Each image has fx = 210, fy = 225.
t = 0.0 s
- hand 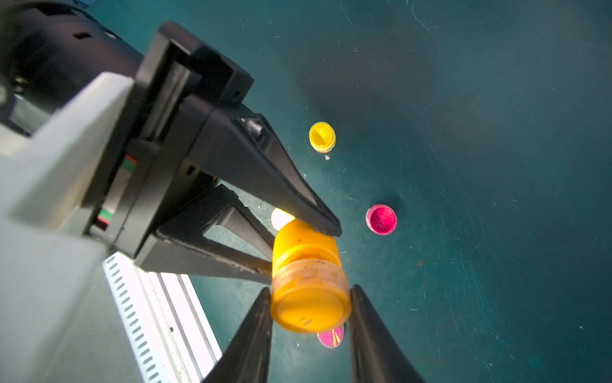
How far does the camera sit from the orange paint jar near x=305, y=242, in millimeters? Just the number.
108
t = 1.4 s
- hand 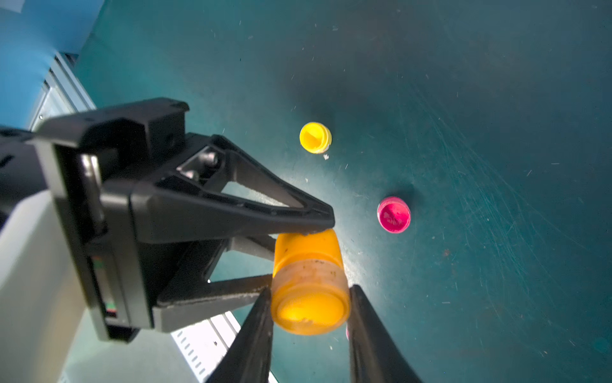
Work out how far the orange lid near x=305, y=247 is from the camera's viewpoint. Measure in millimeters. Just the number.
105
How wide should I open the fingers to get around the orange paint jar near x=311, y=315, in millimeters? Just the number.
33
